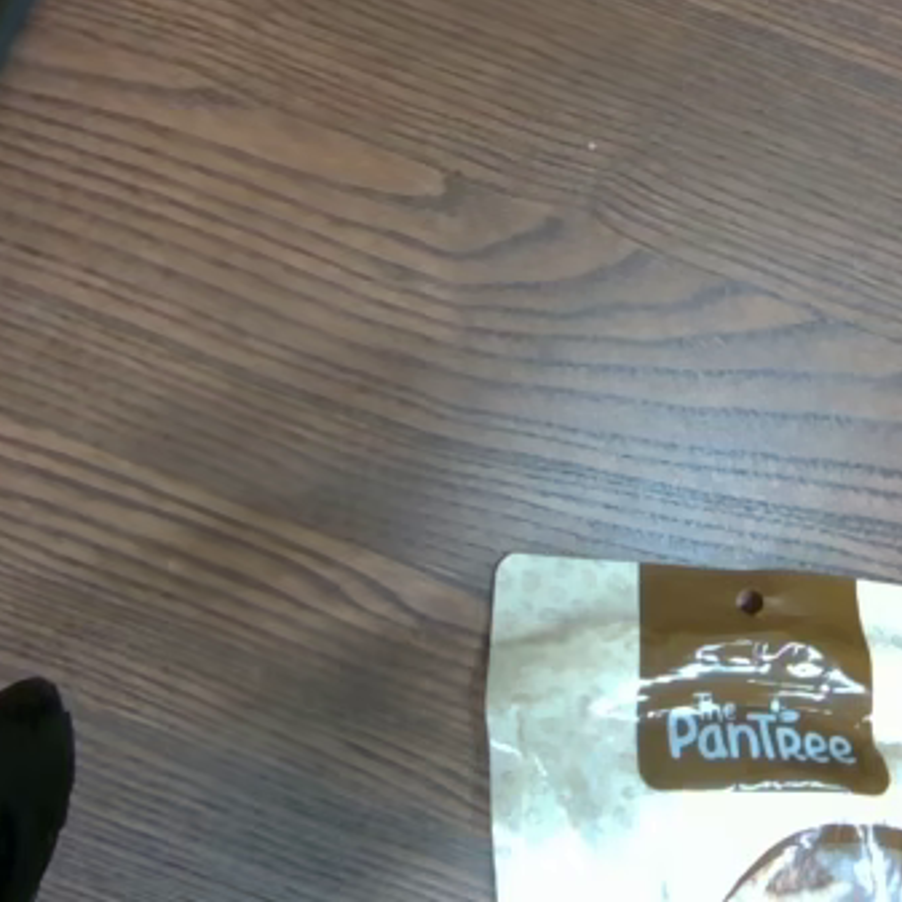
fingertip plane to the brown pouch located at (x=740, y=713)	11.4 cm.
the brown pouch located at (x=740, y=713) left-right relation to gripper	Right.
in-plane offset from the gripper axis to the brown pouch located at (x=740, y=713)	Right by 6.5 cm; down by 11.0 cm.
